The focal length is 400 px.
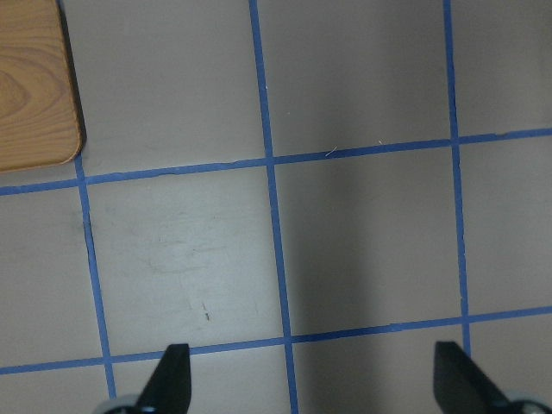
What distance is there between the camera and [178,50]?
19.61 inches

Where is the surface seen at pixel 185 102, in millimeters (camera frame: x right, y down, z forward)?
(-119, -131, 504)

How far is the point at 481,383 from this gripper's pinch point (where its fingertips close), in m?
0.07

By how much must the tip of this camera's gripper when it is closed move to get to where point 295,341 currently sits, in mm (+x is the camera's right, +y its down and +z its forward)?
(9, 123, 375)

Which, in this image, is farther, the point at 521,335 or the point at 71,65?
the point at 521,335

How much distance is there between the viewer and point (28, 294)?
1.708 ft

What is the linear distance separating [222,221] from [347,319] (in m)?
0.21

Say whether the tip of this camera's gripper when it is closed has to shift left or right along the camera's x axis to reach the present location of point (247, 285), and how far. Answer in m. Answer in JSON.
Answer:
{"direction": "left", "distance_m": 0.055}

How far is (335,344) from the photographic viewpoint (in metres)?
0.54

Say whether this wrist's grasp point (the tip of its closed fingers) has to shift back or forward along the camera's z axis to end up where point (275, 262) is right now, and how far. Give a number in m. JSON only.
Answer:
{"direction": "forward", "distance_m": 0.365}

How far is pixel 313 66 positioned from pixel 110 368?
0.48 metres

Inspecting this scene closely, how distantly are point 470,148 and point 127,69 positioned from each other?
1.476 feet

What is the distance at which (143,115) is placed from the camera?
19.85 inches

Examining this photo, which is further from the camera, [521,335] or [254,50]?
[521,335]

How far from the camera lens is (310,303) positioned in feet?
1.74

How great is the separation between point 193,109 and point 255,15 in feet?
0.46

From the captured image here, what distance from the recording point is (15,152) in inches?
19.70

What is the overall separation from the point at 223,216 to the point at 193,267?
0.260 ft

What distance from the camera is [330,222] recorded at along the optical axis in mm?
522

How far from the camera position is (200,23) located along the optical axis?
49.6cm

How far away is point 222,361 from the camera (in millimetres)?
536

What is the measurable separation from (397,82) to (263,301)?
0.33 m

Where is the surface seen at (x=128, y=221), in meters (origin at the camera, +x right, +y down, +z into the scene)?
(-0.195, 0.020, 0.516)

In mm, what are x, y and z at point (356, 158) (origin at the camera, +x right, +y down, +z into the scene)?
(99, -62, 516)

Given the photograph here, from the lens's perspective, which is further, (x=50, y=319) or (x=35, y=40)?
(x=50, y=319)
